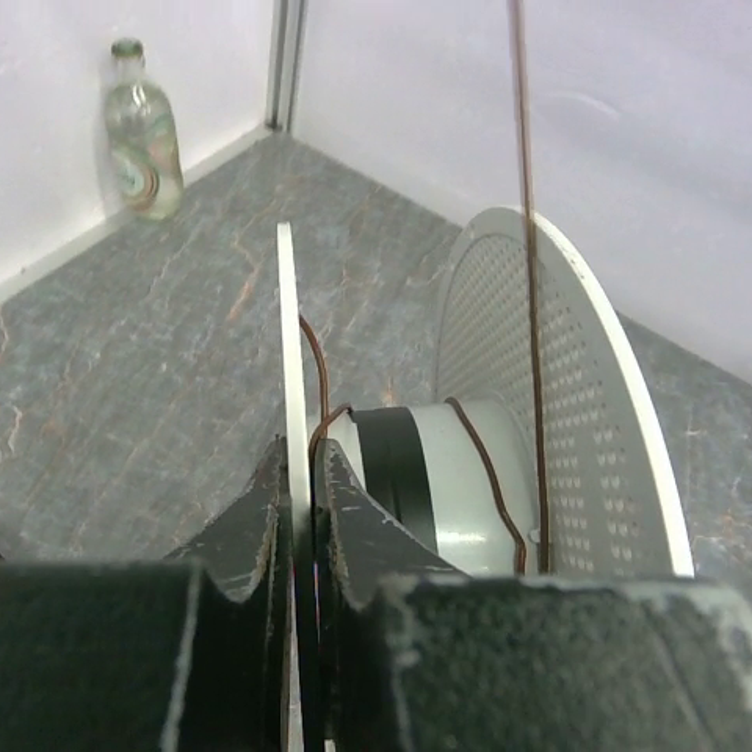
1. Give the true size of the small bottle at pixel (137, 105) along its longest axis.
roughly 166 mm
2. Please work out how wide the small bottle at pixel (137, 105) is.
roughly 62 mm
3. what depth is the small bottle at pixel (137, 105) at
roughly 567 mm
